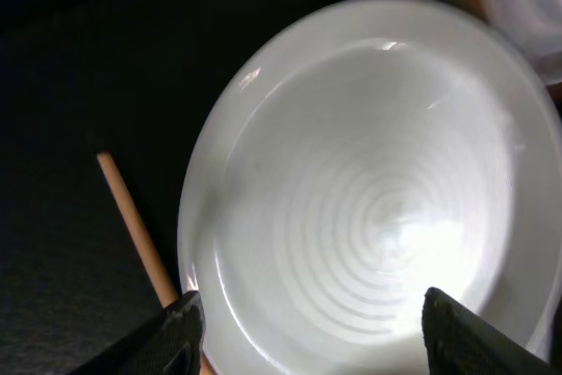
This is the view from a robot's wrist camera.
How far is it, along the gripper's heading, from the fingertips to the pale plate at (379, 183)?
0.075 meters
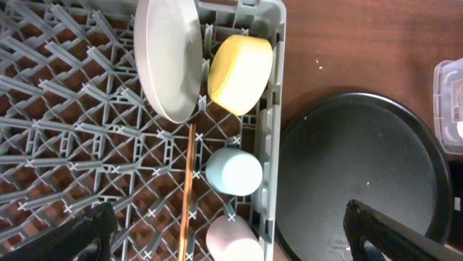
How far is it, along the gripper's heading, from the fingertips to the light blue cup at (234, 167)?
0.189 meters
